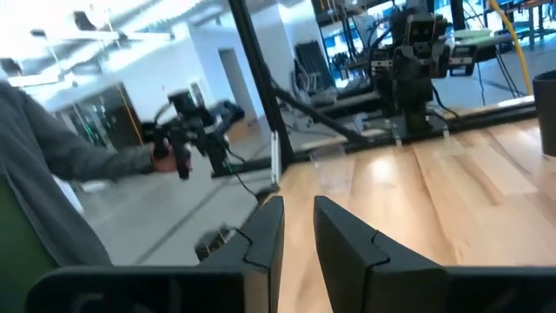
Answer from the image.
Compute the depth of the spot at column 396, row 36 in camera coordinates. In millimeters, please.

I'd estimate 544 millimeters.

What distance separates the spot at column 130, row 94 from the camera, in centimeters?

Around 460.1 centimeters.

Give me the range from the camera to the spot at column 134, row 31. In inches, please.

Close to 177.8 inches.

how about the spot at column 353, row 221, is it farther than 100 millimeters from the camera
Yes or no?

no

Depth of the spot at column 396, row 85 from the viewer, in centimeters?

Around 68.3 centimeters.

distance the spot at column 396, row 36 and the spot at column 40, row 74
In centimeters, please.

About 539.5 centimeters apart.

